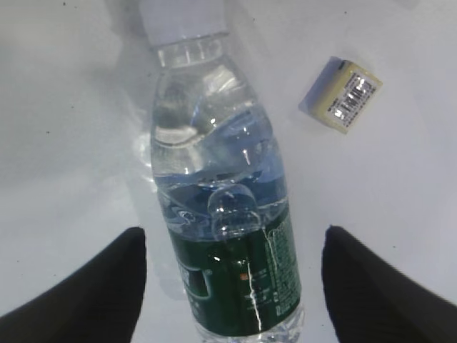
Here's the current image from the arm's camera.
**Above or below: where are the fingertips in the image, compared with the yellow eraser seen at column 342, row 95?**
In the image, the fingertips are below the yellow eraser seen at column 342, row 95.

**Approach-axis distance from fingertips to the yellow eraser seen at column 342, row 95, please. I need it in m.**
About 0.076 m, forward only.

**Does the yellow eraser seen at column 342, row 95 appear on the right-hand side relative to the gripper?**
yes

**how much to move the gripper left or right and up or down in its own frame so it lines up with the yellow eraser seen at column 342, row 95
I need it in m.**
You'd move 0.054 m right and 0.039 m up.

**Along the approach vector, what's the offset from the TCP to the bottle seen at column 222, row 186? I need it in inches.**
1.0 in ahead.

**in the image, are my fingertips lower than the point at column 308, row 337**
No.

